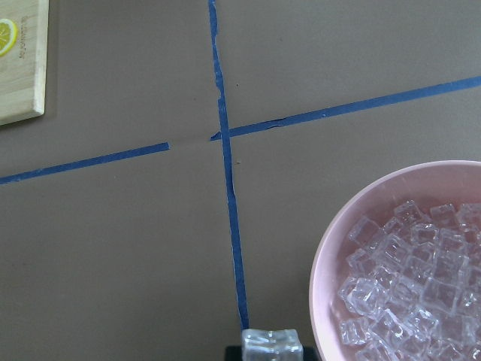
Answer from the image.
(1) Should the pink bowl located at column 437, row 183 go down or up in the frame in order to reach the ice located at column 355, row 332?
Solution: down
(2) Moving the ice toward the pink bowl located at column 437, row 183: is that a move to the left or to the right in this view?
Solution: right
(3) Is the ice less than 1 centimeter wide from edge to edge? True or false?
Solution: false
